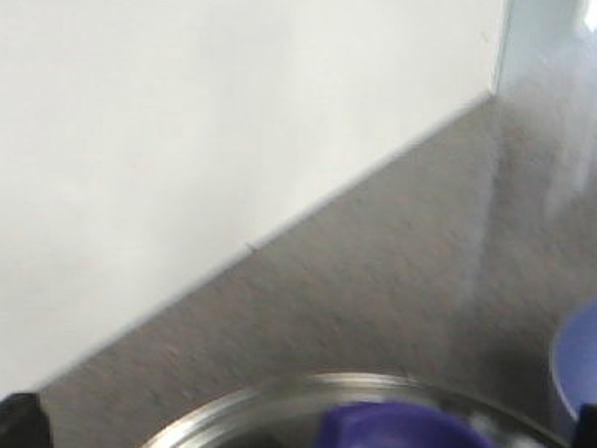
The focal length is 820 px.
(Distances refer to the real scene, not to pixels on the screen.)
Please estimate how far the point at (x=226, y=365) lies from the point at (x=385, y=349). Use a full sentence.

Taking depth into account, the point at (x=226, y=365) and the point at (x=385, y=349) are 9.8 centimeters apart.

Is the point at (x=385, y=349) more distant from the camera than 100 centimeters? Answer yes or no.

No.

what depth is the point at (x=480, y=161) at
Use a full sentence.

The depth of the point at (x=480, y=161) is 69.4 centimeters.

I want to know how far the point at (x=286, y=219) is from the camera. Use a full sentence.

The scene depth at the point at (x=286, y=219) is 60.3 centimeters.

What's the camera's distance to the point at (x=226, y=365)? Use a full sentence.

The point at (x=226, y=365) sits 48.4 centimeters from the camera.

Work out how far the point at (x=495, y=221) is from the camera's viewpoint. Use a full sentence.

From the look of it, the point at (x=495, y=221) is 62.2 centimeters from the camera.

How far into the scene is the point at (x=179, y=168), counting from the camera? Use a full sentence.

Relative to the camera, the point at (x=179, y=168) sits at a depth of 48.7 centimeters.

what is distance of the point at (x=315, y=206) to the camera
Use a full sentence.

From where the picture was taken, the point at (x=315, y=206) is about 62.5 centimeters away.

